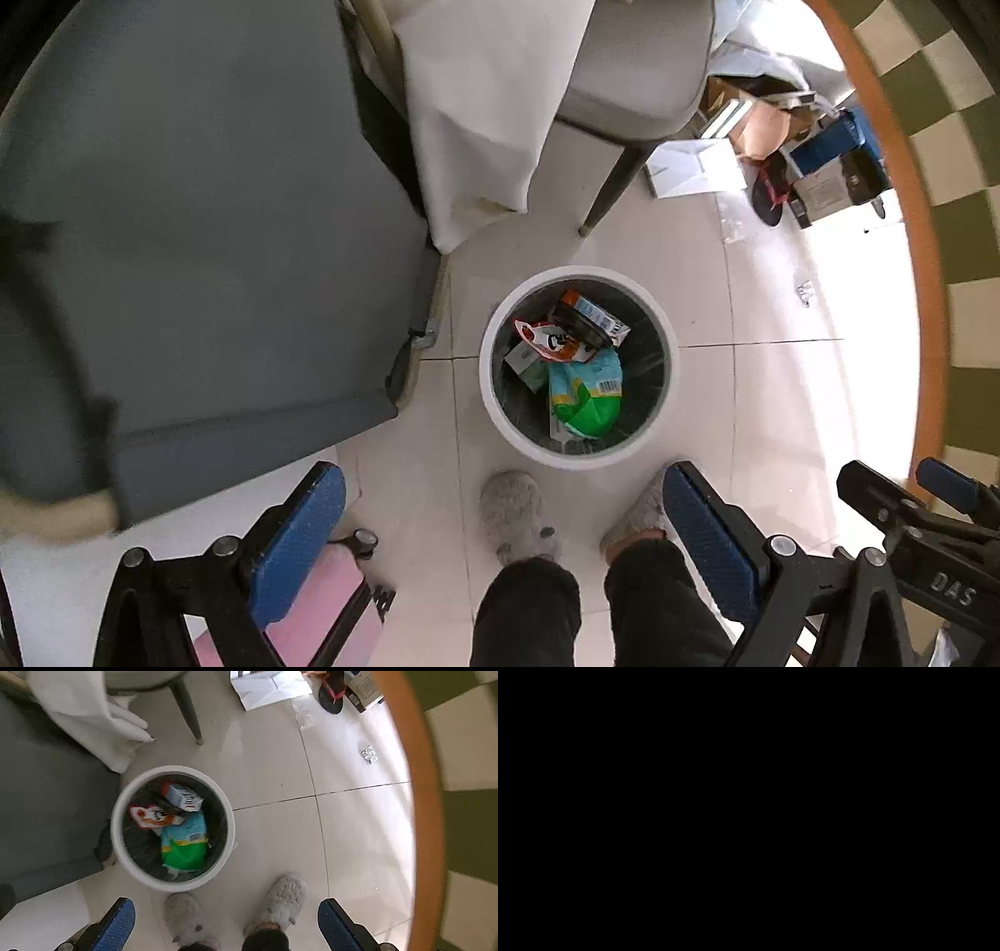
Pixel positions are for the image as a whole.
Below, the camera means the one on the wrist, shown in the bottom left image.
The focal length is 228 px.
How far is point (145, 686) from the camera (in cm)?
26.9
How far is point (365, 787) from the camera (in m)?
0.65
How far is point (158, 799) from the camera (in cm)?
47.2
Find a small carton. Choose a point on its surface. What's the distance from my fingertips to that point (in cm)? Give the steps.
Where the fingertips would meet: pixel (227, 898), depth ≈ 12.9 cm
Small carton: pixel (183, 797), depth ≈ 44.8 cm
Ahead = object depth - fingertip depth = 44.8 - 12.9 = 31.9 cm
Right of the fingertips ≈ -8.4 cm
Down from the fingertips ≈ -11.2 cm
Total distance = √(ahead² + right² + down²) = √(31.9² + (-8.4)² + (-11.2)²) = 34.8 cm
